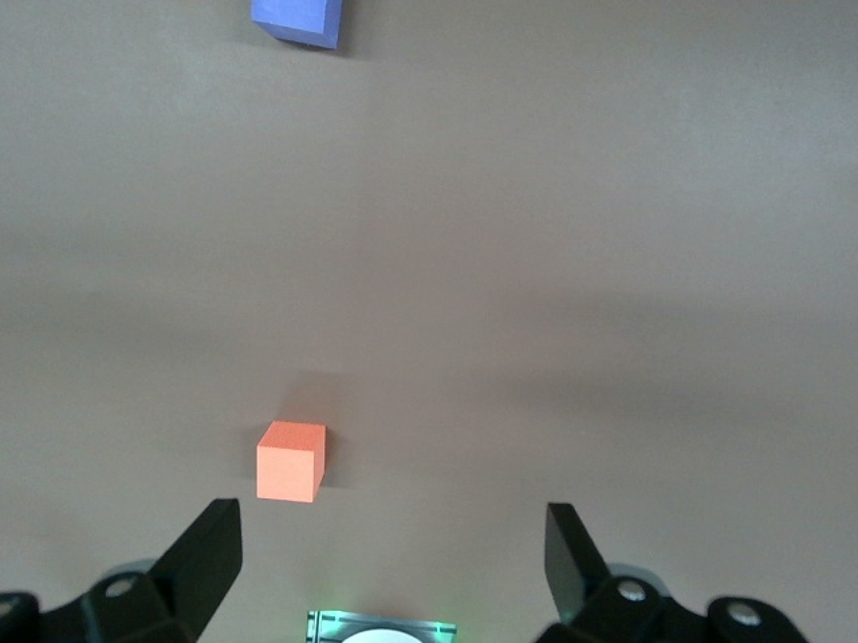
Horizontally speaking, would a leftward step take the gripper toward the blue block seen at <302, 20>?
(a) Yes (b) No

a

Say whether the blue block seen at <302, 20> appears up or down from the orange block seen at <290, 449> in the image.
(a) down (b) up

b

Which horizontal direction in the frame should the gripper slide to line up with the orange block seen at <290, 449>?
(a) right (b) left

b

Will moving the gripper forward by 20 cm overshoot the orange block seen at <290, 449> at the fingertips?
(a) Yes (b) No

b

